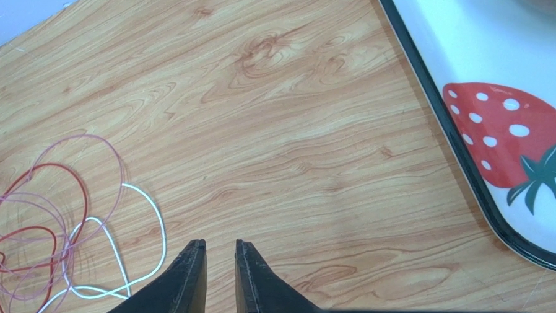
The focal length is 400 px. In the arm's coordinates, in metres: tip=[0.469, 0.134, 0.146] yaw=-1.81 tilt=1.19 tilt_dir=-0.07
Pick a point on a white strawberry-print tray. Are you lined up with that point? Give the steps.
White strawberry-print tray: pixel (518, 67)
Where the gripper would land if lowered straight down: (295, 281)
Error right in the image: about 0.141 m
Error up in the image: about 0.119 m
Image right, in the arm's axes = (cos(yaw), sin(yaw)) = (cos(-1.81), sin(-1.81)) = (-0.237, -0.972)
Image up, in the arm's axes = (-sin(yaw), cos(yaw)) = (0.972, -0.237)
Move = error right * image right + error up * image up = 0.141 * (-0.237, -0.972) + 0.119 * (0.972, -0.237) = (0.082, -0.165) m
Target = tip + move = (0.469, 0.134) + (0.082, -0.165) = (0.551, -0.031) m
Distance to move = sqrt(0.082^2 + (-0.165)^2) = 0.184 m
Lined up (within 0.02 m)? 0.184 >= 0.02, so no
